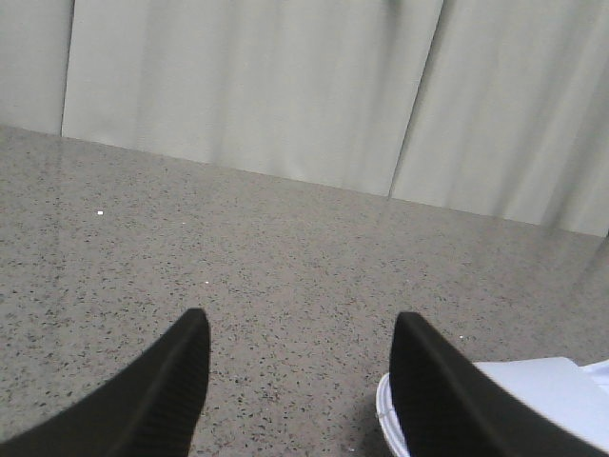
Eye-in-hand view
pixel (256, 111)-pixel (595, 426) closer to camera: pixel (595, 426)
pixel (396, 346) depth from viewpoint: 11.0 centimeters
pixel (473, 123) observed depth: 66.1 centimeters
pixel (547, 27) distance from viewpoint: 62.6 centimeters
